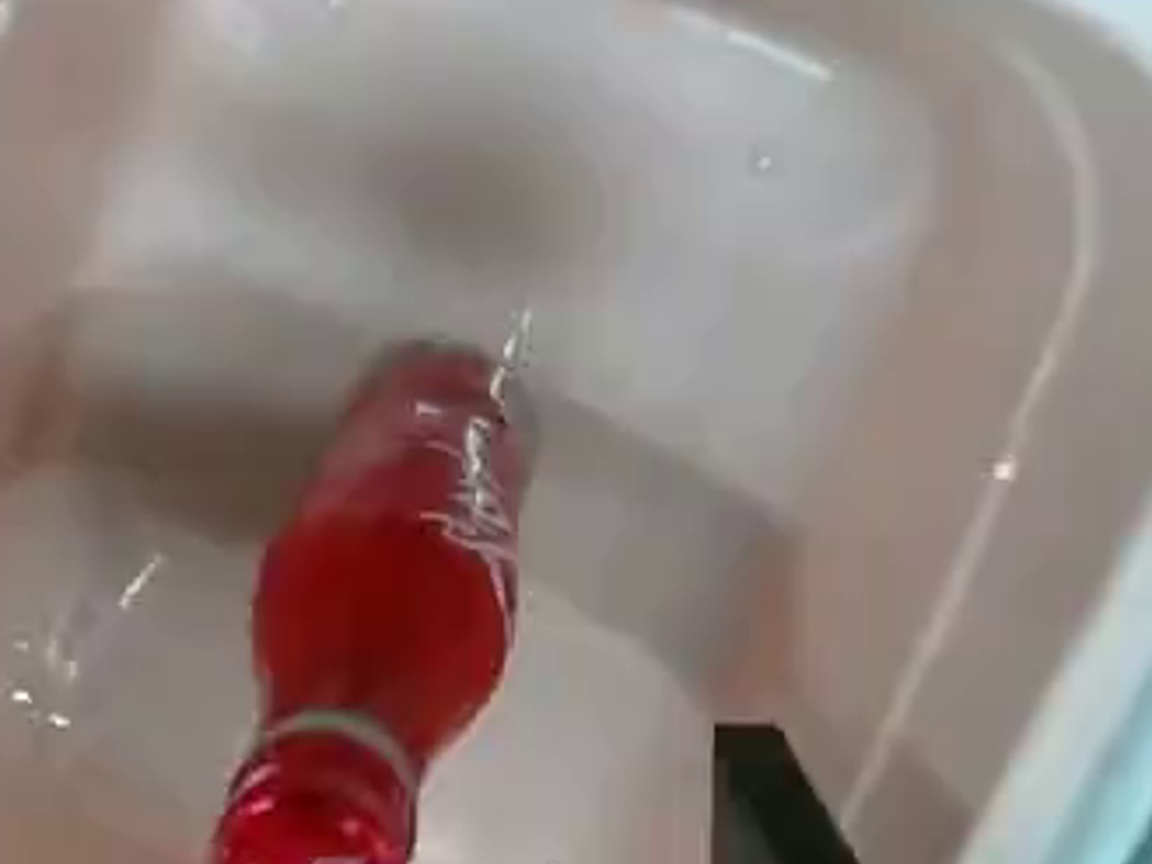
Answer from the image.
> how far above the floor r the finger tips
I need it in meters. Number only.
0.21
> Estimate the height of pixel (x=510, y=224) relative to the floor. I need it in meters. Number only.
0.00
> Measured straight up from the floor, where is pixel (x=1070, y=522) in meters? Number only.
0.12
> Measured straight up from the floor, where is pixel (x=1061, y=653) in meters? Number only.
0.14
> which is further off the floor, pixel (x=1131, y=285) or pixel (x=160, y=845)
pixel (x=1131, y=285)
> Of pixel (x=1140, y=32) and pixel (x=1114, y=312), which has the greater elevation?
pixel (x=1140, y=32)
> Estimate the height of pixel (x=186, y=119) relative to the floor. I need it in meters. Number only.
0.00
